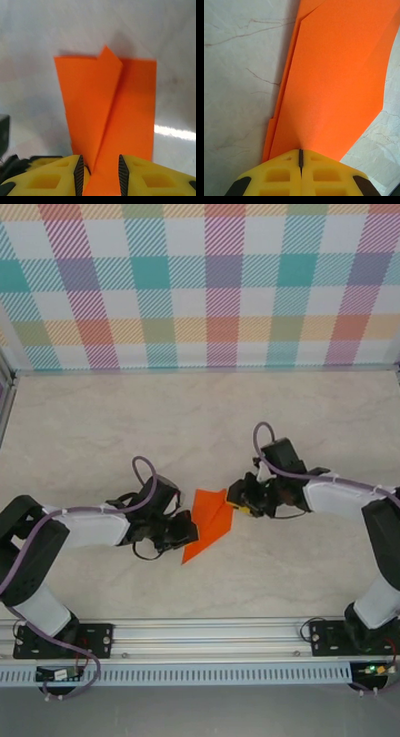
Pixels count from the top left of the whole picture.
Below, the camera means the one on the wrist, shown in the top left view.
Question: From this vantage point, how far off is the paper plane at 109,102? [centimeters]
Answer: 13.3 centimeters

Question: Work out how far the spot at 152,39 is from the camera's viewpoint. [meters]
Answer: 0.097 meters

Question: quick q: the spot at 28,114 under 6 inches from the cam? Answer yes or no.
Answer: no

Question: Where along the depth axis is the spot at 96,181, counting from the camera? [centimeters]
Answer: 18.8 centimeters

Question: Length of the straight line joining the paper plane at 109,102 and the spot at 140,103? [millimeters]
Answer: 26 millimeters

